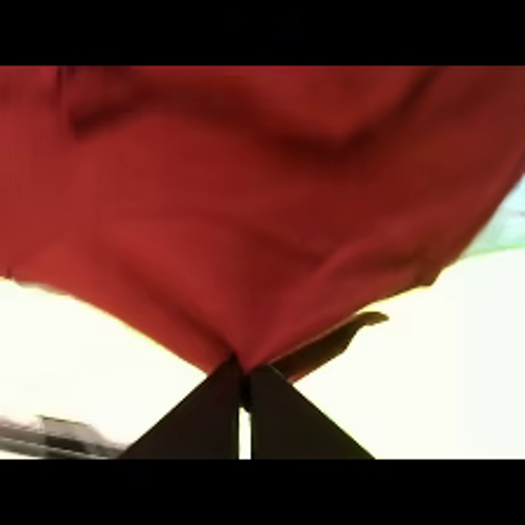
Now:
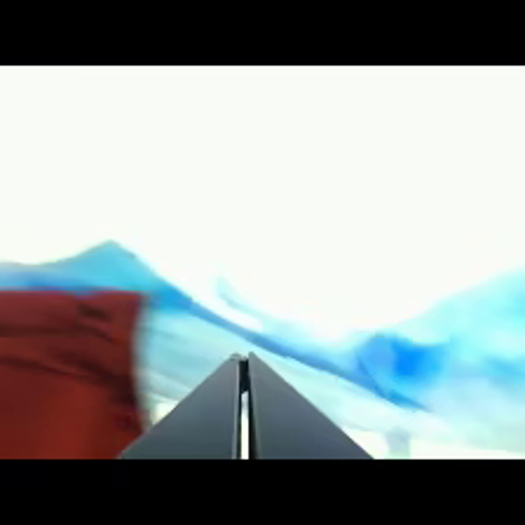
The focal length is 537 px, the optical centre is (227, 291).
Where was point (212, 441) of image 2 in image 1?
on the gripper
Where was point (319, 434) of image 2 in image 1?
on the gripper
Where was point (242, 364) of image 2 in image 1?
on the gripper
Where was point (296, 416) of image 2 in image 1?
on the gripper
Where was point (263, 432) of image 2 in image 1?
on the gripper
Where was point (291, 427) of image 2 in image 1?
on the gripper
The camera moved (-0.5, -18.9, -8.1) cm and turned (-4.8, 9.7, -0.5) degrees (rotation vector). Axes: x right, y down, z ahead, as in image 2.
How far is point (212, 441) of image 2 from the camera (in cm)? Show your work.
Match in image 1: it moves with the camera, so can't triangulate
Depth by eye ≈ 11.8 cm
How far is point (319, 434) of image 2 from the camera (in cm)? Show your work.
Match in image 1: it moves with the camera, so can't triangulate
Depth by eye ≈ 10.5 cm
